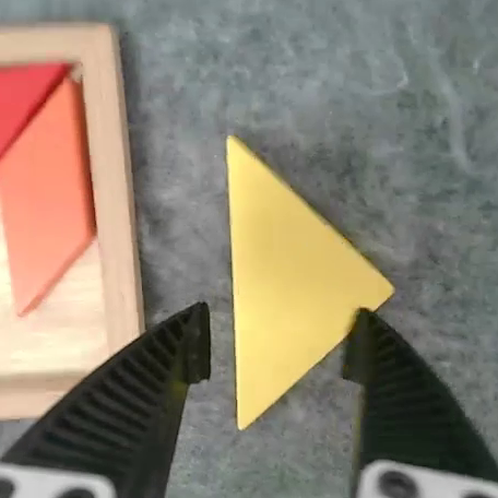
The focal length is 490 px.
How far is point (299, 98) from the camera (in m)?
0.15
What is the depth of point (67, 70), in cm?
14.3
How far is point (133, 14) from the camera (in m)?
0.15
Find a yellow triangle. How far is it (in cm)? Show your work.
Position in the image: (301, 283)
Edges: (233, 282), (382, 277)
Size in pixels = √((382 − 233)² + (282 − 277)²) = 149 px
Physical size ≈ 4.6 cm
Distance from the camera = focal length × physical size ÷ size in pixels = 490 × 4.6 ÷ 149 = 15.1 cm
